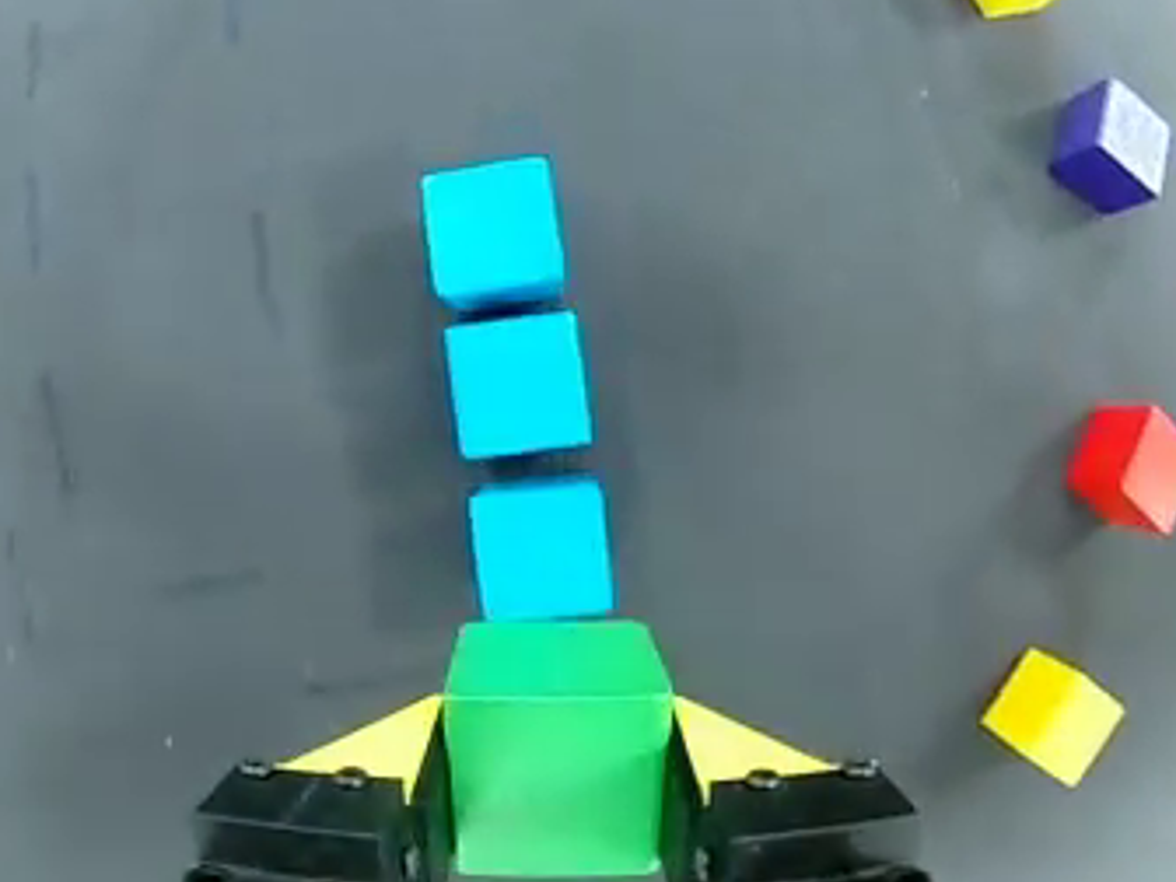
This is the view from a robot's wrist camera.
Suppose the blue cube at (516, 369) got nudged directly away from the yellow cube at (1055, 712). Would it move to the right or left in the image? left
Suppose two copies of the yellow cube at (1055, 712) slid sideways at the same speed in opposite directions. Which way, right or left, is the one that exits the photo first going? right
To get the green cube at (558, 708) sharp after focusing on the blue cube at (516, 369), would the focus have to move farther out? no
When painting this scene from back to front, would the blue cube at (516, 369) be painted before the green cube at (558, 708)? yes
